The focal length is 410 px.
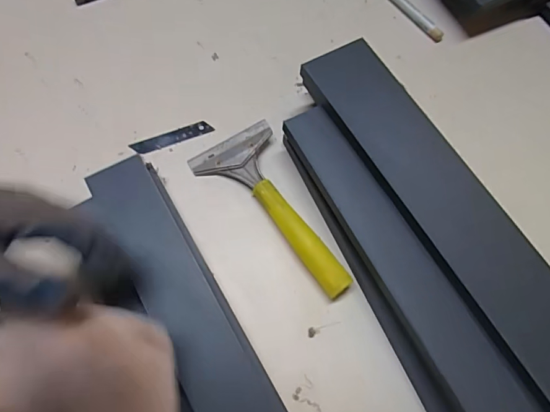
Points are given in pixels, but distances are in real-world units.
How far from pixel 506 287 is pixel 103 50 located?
536 mm

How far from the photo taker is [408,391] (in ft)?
1.29

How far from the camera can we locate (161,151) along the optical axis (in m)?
0.47

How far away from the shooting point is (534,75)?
0.53 m

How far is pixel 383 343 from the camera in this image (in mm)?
411

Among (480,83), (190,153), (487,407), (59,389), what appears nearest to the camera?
(59,389)

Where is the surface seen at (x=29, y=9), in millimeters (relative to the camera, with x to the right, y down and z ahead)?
(-325, -260, 545)

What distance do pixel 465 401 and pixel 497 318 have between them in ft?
0.27

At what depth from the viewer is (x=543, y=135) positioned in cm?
50.5

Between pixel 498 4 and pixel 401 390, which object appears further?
pixel 498 4

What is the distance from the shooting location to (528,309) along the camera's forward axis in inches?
14.63

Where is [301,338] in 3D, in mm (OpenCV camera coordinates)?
(26, 130, 405)

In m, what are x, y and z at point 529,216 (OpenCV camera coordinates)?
(0.285, 0.011, 0.463)

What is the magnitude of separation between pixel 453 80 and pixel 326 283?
1.041ft

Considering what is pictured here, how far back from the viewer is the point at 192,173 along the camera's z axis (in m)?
0.46

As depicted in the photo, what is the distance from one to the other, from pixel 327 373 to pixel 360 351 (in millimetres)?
40

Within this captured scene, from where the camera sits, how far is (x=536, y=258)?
38.0 cm

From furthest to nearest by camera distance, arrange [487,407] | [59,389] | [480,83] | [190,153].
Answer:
[480,83] > [190,153] > [487,407] > [59,389]

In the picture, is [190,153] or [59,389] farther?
[190,153]

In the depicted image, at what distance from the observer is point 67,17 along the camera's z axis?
54.4 centimetres

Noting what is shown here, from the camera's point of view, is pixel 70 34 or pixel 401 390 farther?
pixel 70 34

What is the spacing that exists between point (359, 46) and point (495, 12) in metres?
0.24

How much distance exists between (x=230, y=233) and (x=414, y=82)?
302mm
